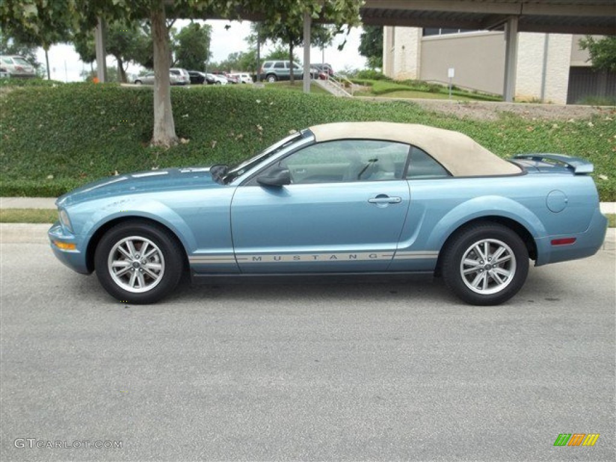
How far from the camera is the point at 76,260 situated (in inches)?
200

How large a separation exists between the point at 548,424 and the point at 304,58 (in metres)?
15.2

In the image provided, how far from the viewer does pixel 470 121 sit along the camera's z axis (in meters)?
13.2

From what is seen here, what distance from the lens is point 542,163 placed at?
575 centimetres

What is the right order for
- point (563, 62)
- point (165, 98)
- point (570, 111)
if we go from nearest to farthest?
1. point (165, 98)
2. point (570, 111)
3. point (563, 62)

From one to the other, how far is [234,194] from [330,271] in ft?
3.52

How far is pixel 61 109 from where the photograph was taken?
1242cm

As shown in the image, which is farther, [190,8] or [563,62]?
[563,62]

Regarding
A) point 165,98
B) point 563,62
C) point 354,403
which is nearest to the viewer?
point 354,403

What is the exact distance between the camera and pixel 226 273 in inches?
201

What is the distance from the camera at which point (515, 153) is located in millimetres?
11500

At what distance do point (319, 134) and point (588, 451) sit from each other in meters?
3.34

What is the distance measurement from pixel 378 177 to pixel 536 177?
141 cm

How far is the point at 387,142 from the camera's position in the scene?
17.2 feet

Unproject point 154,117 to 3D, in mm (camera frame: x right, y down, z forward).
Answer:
(-2993, -2229, 11367)

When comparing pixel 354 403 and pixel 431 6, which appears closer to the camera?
pixel 354 403

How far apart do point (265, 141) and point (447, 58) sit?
27.4m

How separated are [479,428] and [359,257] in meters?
2.06

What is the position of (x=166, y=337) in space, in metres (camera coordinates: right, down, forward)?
(-1.09, 0.82, 4.48)

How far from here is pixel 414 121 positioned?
12.8 metres

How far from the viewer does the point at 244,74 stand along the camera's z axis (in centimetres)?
4834

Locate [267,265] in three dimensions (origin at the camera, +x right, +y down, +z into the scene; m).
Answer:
(-0.35, 0.30, 5.03)

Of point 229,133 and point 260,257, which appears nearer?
point 260,257
